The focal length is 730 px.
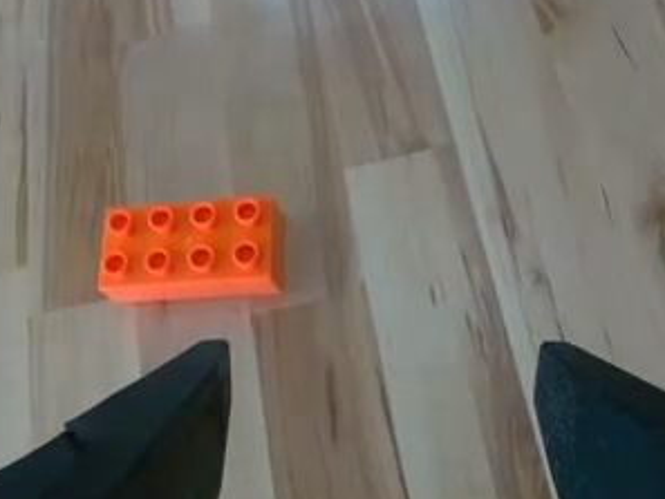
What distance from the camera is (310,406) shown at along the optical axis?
25.2 cm

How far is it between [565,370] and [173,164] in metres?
0.228

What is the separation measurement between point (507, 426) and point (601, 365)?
14.9 centimetres

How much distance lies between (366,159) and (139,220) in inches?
3.48

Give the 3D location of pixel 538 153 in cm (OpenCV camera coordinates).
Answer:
(7.7, -3.6, 27.0)

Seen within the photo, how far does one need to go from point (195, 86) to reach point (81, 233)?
78 millimetres

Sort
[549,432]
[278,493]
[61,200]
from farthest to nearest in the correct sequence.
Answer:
1. [61,200]
2. [278,493]
3. [549,432]

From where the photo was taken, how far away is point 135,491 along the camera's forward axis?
0.064 m

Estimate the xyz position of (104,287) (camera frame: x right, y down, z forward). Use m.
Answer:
(-0.082, 0.014, 0.261)

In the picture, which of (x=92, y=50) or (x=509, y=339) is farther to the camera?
(x=92, y=50)

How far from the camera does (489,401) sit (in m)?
0.242

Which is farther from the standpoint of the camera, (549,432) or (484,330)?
(484,330)

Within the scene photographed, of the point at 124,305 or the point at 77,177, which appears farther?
the point at 77,177

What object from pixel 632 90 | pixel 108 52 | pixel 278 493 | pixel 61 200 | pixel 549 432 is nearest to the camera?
pixel 549 432

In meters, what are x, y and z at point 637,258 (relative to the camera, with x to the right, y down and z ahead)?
(0.105, 0.003, 0.250)

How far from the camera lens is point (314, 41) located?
30.6cm

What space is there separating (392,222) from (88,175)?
5.11 inches

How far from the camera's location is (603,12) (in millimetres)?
286

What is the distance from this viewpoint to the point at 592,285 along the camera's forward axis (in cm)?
24.9

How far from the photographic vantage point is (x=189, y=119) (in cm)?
30.3

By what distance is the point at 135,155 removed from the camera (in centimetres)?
30.1

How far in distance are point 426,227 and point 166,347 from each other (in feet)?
0.347

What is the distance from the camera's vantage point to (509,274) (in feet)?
0.839
